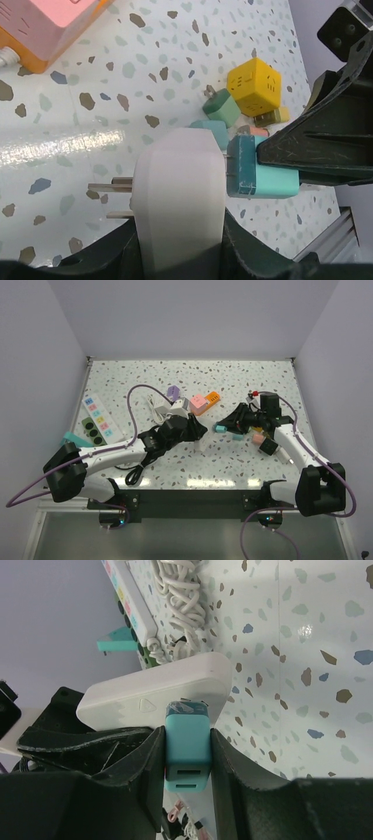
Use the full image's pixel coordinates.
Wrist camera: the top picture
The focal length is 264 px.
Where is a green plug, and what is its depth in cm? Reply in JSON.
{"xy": [221, 107], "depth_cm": 36.0}
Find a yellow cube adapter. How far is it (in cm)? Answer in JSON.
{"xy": [253, 85], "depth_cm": 36.6}
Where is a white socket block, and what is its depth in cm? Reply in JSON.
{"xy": [178, 195], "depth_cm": 8.5}
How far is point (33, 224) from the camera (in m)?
0.230
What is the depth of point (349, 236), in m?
0.608
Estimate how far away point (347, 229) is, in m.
0.608
